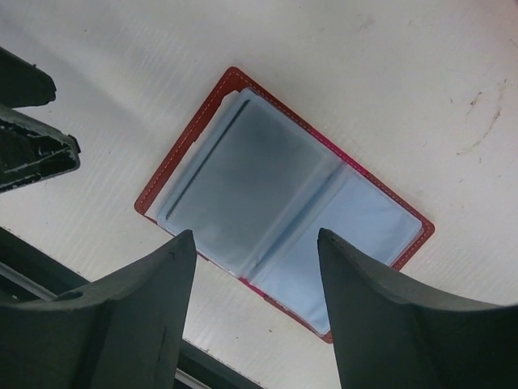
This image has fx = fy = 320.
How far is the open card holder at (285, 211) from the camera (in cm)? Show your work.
True size ≈ 9.8 cm
Edge pixels: (238, 277), (334, 145)
Apparent size = sqrt((334 - 238)^2 + (277 - 145)^2) = 163 px
Depth = focal length * true size / apparent size = 320 * 9.8 / 163 = 19.2 cm
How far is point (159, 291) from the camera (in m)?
0.094
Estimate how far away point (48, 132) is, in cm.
9.9
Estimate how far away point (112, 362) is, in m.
0.066
